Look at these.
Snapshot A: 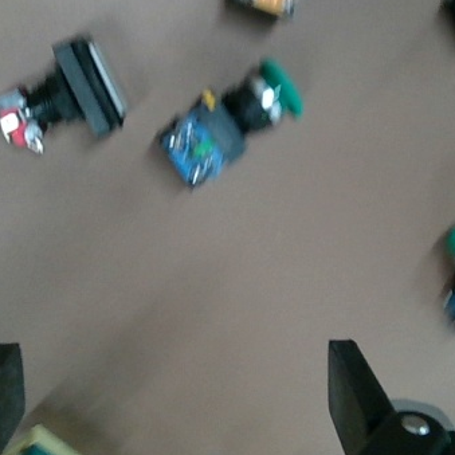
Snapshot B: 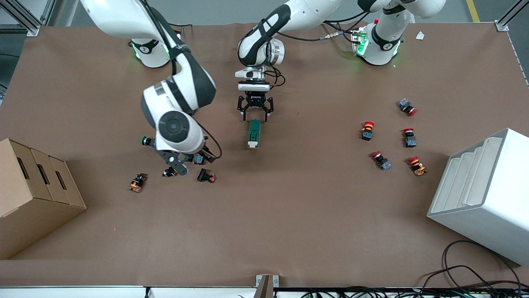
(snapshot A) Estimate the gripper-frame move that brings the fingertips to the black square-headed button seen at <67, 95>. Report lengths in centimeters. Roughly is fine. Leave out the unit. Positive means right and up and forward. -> [-6, 8, 11]
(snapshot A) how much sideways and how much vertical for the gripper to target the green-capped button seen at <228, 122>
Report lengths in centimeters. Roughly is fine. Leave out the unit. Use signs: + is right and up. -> [2, 7]
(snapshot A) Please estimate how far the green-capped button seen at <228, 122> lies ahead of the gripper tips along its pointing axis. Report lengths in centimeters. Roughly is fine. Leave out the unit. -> 12
